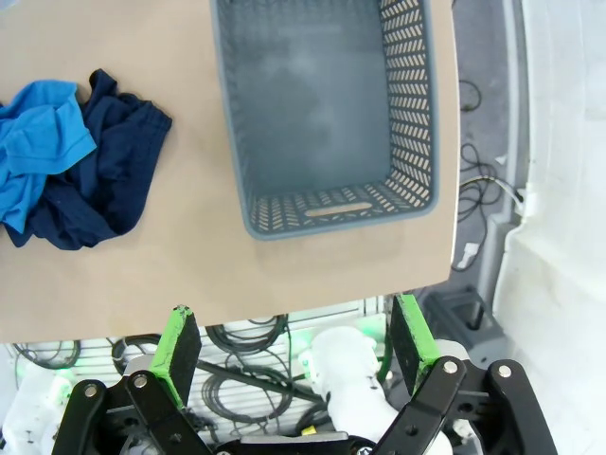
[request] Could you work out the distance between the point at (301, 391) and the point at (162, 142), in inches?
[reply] roughly 26.7 in
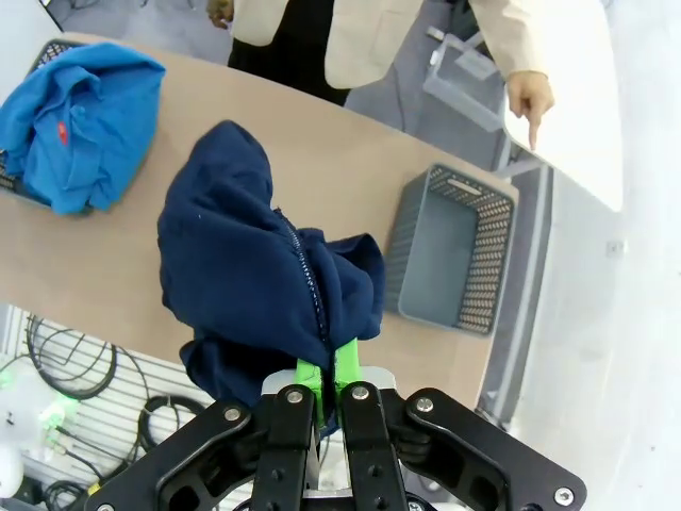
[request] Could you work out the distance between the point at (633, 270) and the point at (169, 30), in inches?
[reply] roughly 95.9 in
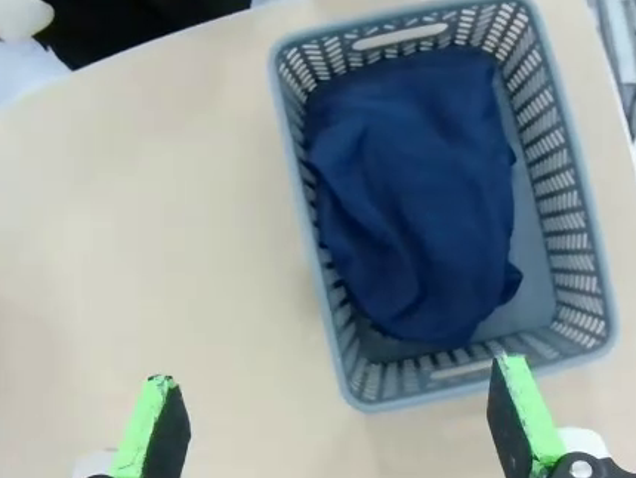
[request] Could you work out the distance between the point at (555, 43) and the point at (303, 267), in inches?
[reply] roughly 13.8 in
